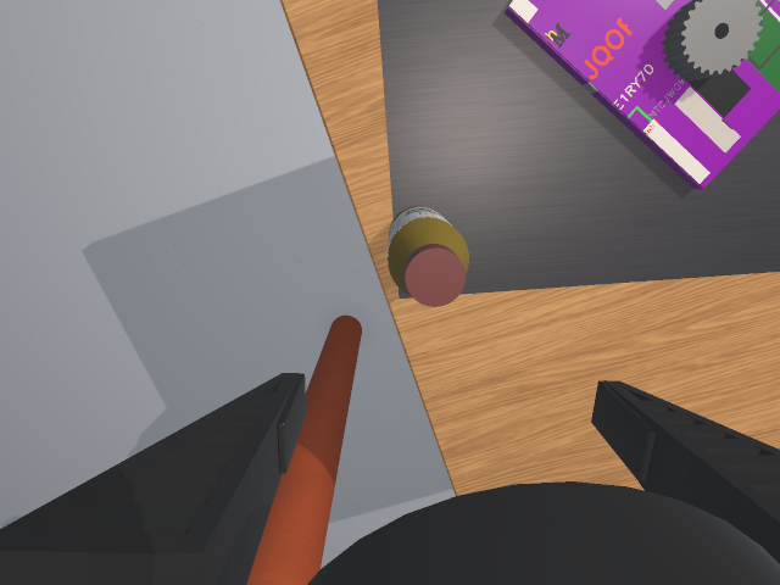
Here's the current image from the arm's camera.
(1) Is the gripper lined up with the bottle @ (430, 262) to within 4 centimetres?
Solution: yes
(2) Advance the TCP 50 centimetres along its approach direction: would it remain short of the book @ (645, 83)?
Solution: no
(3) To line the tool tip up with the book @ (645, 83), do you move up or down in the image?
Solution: The answer is up.
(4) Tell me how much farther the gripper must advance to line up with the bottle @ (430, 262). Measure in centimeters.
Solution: The bottle @ (430, 262): 9.4 centimetres.
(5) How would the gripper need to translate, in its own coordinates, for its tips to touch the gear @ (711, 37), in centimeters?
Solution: Should be 18.8 centimetres to the right, 14.5 centimetres up and 19.7 centimetres forward.
